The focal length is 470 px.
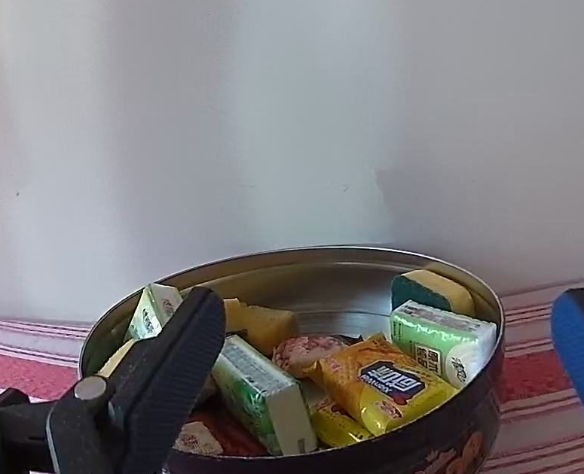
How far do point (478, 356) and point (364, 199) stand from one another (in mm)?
175

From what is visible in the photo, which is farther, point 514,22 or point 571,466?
point 514,22

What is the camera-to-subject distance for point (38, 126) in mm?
368

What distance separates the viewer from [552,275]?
377 millimetres

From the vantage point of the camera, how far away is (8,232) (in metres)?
0.407

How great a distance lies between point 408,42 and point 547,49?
0.396 feet

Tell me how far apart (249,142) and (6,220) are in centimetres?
26.9

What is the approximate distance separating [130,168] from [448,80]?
272mm

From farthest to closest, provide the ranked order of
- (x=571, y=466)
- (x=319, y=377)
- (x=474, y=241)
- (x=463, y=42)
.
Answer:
1. (x=474, y=241)
2. (x=463, y=42)
3. (x=319, y=377)
4. (x=571, y=466)

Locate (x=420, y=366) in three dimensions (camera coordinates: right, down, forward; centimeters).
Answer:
(7.1, 7.7, 25.4)

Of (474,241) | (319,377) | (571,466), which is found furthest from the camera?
(474,241)

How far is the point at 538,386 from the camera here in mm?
271

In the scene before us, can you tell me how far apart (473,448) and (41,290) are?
1.349 feet

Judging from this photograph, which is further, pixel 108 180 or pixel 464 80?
pixel 108 180

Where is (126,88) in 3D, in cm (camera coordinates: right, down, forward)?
(-14.1, -11.6, 35.2)

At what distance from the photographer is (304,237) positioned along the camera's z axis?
38.2 centimetres

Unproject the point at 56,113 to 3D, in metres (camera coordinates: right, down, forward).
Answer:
(-0.213, -0.098, 0.363)

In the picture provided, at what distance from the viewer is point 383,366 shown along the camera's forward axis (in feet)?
0.858

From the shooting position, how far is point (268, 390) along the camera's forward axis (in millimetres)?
231

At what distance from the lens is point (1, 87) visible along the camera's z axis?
359 mm

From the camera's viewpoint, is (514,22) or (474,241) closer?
(514,22)

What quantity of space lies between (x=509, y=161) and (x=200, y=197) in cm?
25.8

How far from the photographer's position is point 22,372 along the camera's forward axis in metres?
0.357
